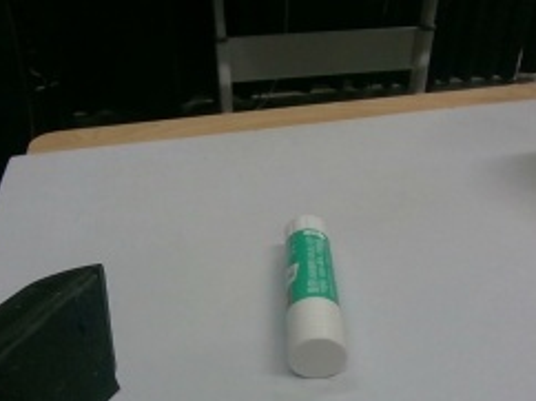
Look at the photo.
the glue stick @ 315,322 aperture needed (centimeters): 2.1
